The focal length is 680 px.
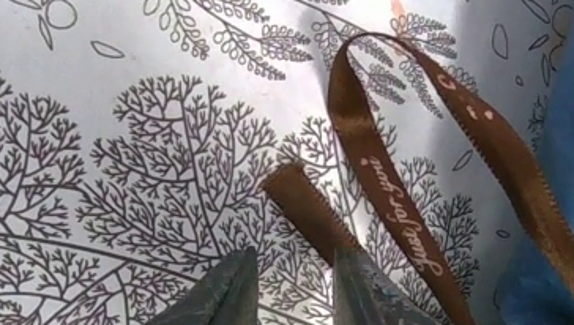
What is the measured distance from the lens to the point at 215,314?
0.102 meters

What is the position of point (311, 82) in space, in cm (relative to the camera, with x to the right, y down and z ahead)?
(0.6, -1.8, 15.3)

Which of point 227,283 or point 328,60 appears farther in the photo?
point 328,60

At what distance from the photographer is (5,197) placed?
13.0cm

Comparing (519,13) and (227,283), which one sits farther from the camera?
(519,13)

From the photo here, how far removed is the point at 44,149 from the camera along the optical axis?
13.2cm

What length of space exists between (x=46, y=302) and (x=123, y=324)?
17 millimetres

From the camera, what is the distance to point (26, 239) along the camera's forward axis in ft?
0.436

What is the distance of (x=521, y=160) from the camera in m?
0.127

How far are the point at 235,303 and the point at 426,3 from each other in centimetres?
8.7

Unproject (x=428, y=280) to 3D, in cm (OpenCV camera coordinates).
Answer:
(3.6, 3.0, 17.0)

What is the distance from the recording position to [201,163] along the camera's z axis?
0.476 ft

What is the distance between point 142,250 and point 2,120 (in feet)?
0.124

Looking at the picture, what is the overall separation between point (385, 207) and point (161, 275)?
54mm

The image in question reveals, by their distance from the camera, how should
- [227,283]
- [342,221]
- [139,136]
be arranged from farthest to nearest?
1. [342,221]
2. [139,136]
3. [227,283]

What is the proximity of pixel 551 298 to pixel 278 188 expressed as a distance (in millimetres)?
64

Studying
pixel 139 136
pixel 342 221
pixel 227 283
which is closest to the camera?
pixel 227 283

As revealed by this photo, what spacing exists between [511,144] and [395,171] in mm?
35

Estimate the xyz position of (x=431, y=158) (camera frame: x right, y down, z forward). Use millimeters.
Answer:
(36, -1, 169)

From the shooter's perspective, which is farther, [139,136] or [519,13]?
[519,13]

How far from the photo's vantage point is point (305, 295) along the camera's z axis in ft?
0.524

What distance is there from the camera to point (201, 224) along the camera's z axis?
14.7 cm

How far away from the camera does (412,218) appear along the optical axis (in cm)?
16.0
